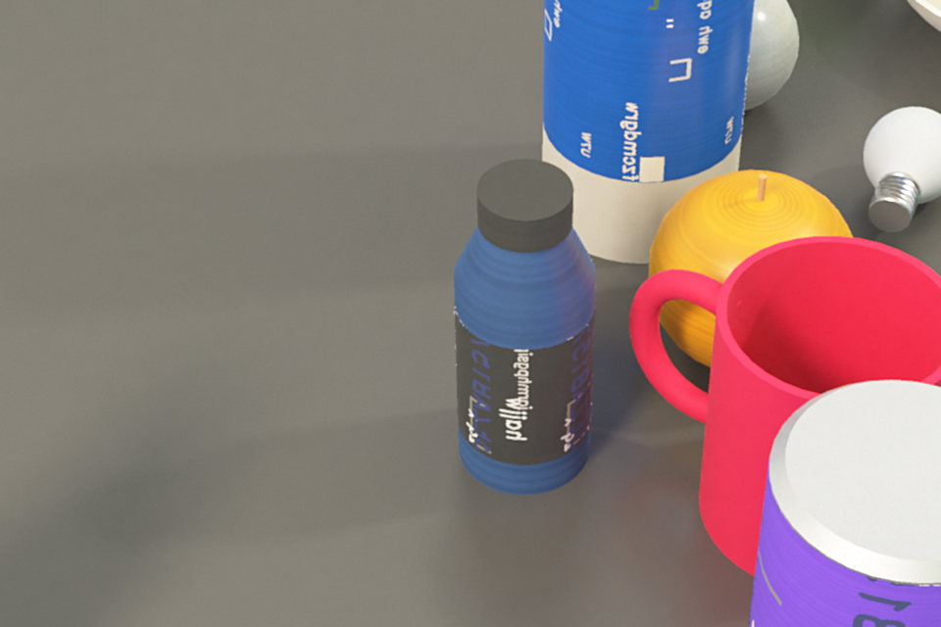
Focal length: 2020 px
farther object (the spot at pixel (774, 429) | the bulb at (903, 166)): the bulb at (903, 166)
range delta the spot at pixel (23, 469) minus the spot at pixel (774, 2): -0.11 meters
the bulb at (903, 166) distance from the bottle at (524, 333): 0.21 meters
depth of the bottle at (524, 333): 0.64 meters
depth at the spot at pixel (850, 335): 0.67 meters
